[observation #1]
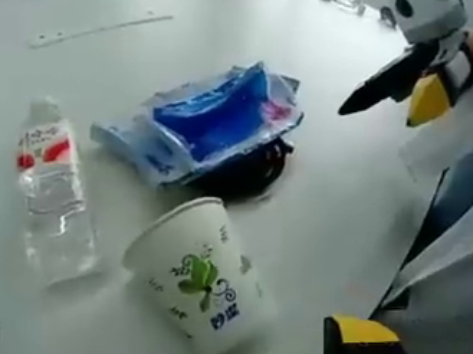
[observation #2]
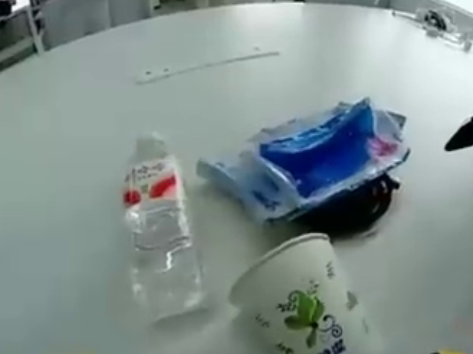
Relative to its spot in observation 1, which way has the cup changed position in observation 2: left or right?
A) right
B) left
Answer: A
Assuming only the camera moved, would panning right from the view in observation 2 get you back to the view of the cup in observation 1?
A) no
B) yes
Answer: B
